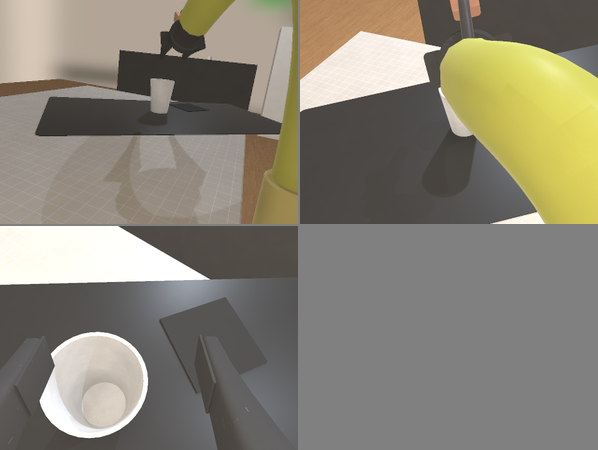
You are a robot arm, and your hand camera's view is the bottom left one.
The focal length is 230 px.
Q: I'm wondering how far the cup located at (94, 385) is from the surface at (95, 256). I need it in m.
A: Approximately 0.183 m.
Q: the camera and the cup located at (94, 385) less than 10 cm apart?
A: No.
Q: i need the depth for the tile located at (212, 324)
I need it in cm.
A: 29.7 cm from the camera.
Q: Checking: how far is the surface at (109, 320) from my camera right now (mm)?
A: That's 286 mm.
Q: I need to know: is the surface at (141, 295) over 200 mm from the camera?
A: Yes.
